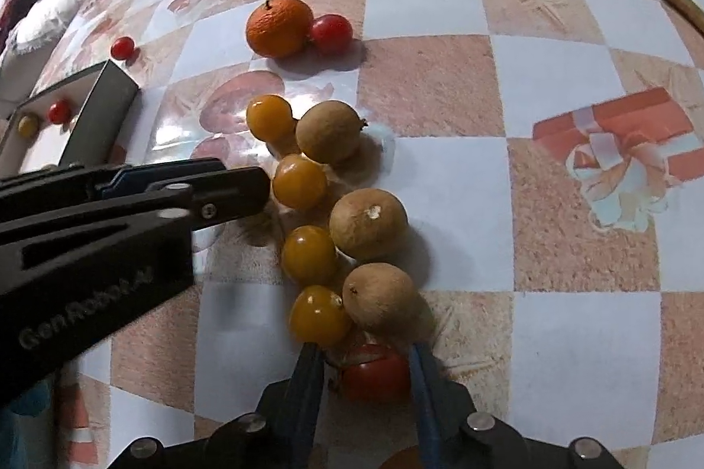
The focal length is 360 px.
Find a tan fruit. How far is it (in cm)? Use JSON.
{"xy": [367, 220], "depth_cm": 11.7}
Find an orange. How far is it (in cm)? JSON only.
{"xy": [278, 26], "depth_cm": 14.7}
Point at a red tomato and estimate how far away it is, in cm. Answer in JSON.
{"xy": [331, 31], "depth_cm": 14.9}
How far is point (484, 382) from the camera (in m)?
0.120
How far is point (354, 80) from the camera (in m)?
0.158
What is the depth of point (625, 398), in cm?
10.5
